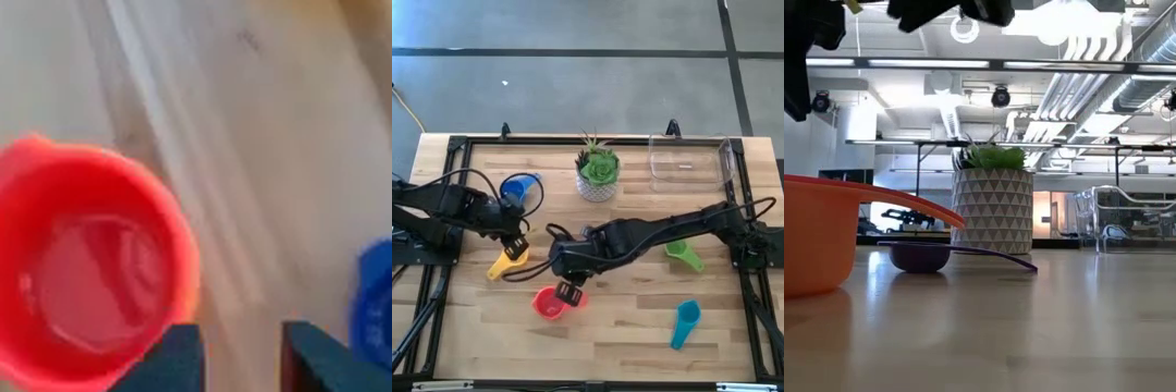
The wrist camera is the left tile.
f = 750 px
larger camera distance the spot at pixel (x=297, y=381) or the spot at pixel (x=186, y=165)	The spot at pixel (x=186, y=165).
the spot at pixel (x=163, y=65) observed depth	31.9 centimeters.
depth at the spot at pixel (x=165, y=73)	31.8 centimeters.
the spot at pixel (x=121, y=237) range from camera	29.0 centimeters.
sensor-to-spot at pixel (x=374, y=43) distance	30.7 centimeters.
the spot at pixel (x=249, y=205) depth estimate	30.3 centimeters.
